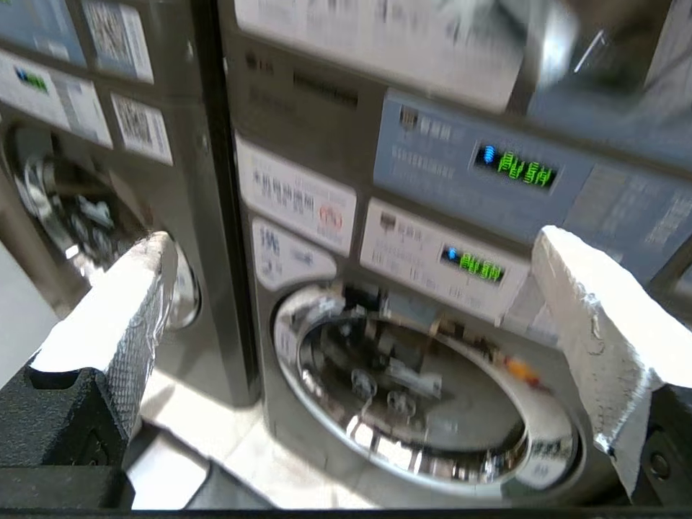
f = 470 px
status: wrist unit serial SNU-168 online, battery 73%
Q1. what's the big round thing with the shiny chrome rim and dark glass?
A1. It's the door of a front-loading washer or dryer.

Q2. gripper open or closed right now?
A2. The gripper is open, with a wide gap between its two fingers.

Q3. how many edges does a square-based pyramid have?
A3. A square-based pyramid has 8 edges.

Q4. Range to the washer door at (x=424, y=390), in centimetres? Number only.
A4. 77.8

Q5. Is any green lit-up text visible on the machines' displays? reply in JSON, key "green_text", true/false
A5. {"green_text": true}

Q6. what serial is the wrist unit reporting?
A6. The wrist unit is reporting serial SNU-168.

